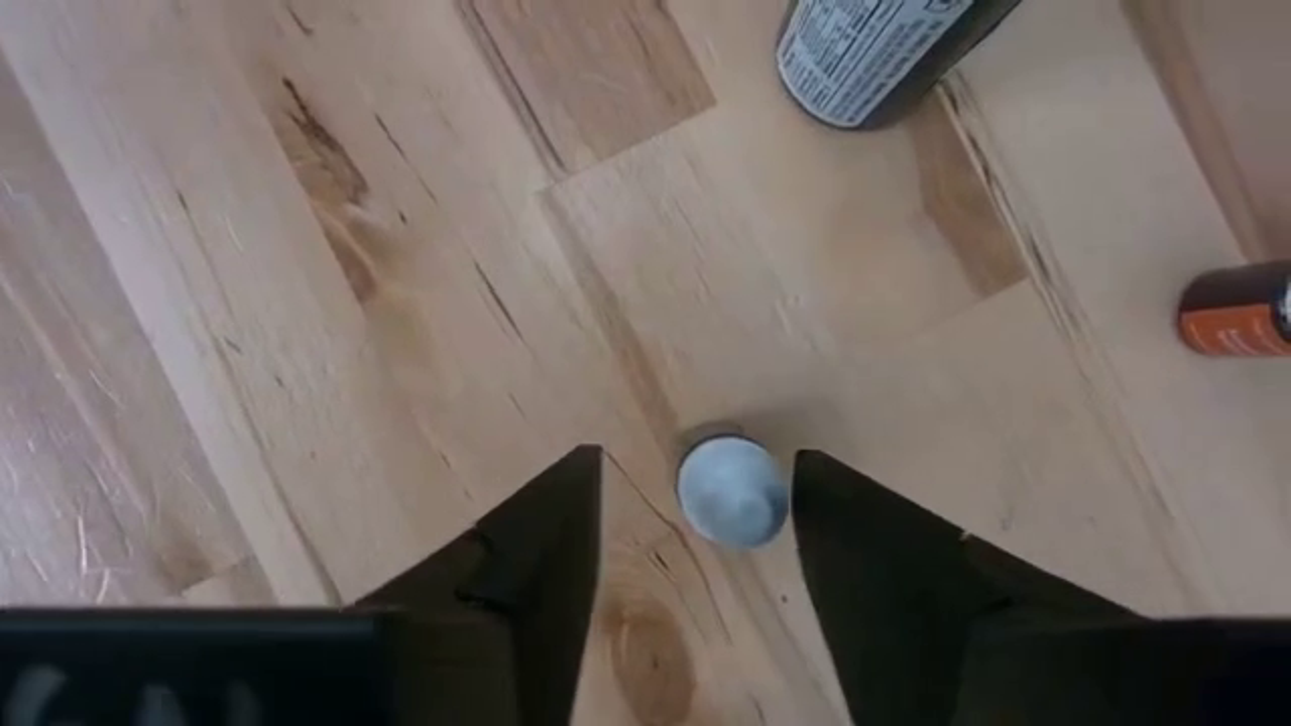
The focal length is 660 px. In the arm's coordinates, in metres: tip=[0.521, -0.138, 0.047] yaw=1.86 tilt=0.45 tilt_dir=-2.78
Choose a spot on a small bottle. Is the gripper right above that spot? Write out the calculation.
Small bottle: pixel (729, 491)
Spot straight below the gripper: (710, 482)
Error right in the image ~ 0.002 m
Error up in the image ~ -0.001 m
Image right, in the arm's axes = (cos(yaw), sin(yaw)) = (cos(1.86), sin(1.86)) = (-0.285, 0.958)
Image up, in the arm's axes = (-sin(yaw), cos(yaw)) = (-0.958, -0.285)
Move = error right * image right + error up * image up = 0.002 * (-0.285, 0.958) + (-0.001) * (-0.958, -0.285) = (0.000, 0.002) m
Goal = tip + move = (0.521, -0.138) + (0.000, 0.002) = (0.521, -0.136) m
Length of the move = sqrt(0.000**2 + 0.002**2) = 0.002 m
Lined up (within 0.02 m)? 0.002 < 0.02, so yes
